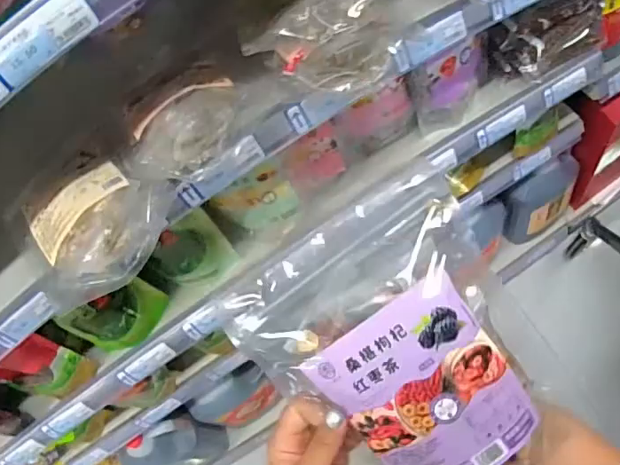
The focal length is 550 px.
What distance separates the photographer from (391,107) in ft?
2.405

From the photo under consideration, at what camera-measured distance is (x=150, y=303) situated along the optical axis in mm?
725

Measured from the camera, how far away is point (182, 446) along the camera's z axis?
1.113m

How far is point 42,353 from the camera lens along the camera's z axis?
662 millimetres

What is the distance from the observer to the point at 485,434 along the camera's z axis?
12.32 inches

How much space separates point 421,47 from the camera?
55.1 centimetres

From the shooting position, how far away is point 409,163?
0.775 meters

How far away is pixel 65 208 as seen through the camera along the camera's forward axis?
478 mm

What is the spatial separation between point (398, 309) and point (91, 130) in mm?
541

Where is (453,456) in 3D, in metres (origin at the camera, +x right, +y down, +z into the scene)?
(0.091, 0.141, 0.318)

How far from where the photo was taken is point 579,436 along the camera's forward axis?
36.0 cm

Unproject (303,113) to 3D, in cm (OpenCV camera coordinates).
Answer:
(-0.7, -12.0, 54.4)

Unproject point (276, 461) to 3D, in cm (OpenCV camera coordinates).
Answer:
(-2.4, 15.4, 34.7)
